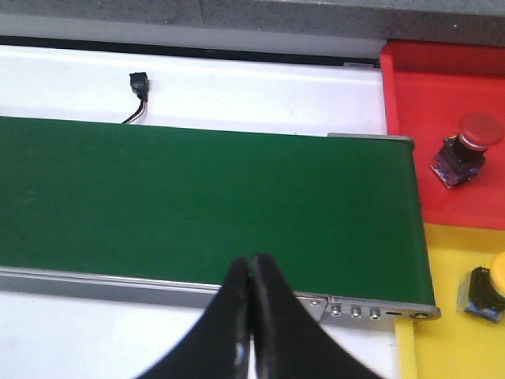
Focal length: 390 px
### If the yellow button at column 497, row 272 had to be moved to sit on the centre marker, should it go left or right?
Left

### If the red button at column 481, row 129 slid sideways at a constant speed, which way, right or left, would get it out of the photo sooner?
Right

